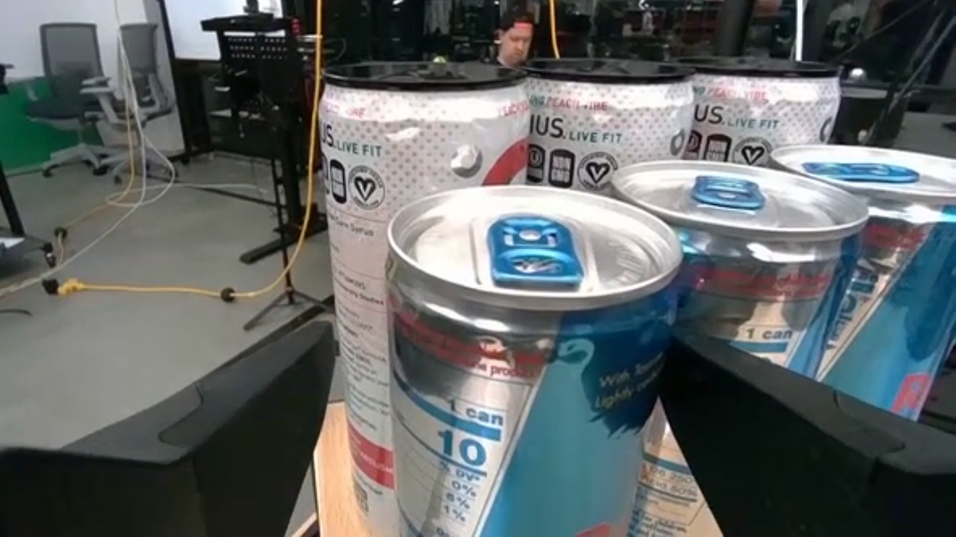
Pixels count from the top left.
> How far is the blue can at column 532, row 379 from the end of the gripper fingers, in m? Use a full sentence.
Distance from the claw tips to the blue can at column 532, row 379 is estimated at 0.031 m.
